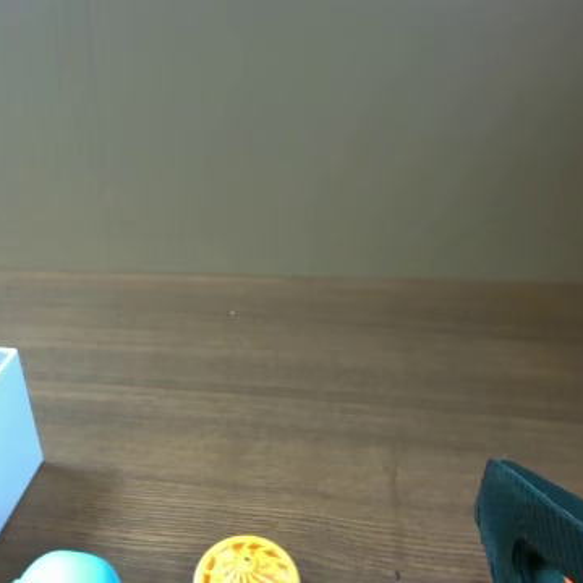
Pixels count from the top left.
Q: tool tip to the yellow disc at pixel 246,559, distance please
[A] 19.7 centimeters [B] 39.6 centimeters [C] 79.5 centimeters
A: [A]
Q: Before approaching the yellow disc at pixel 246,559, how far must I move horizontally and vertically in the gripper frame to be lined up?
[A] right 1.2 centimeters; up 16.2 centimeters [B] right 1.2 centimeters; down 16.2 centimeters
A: [B]
